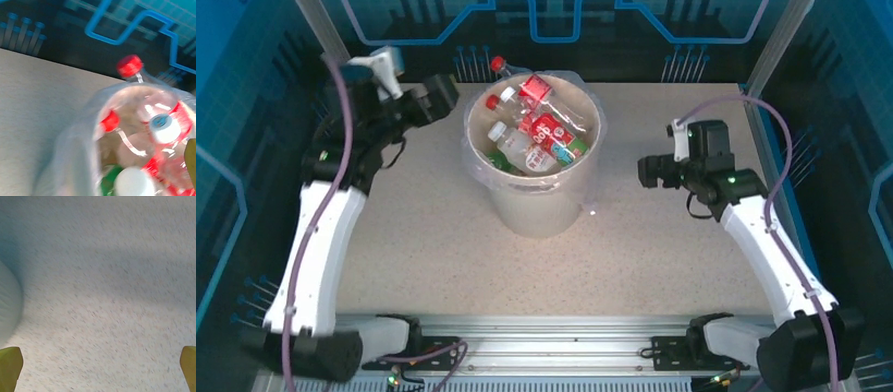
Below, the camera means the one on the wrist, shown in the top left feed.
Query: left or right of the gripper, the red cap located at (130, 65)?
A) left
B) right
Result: B) right
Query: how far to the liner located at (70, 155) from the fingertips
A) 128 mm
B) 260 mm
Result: A) 128 mm
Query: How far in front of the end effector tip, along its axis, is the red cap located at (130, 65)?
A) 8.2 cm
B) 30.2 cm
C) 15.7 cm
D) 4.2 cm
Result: C) 15.7 cm
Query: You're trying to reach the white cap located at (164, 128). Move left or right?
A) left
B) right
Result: B) right
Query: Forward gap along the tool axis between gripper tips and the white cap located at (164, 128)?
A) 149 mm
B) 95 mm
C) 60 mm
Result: B) 95 mm
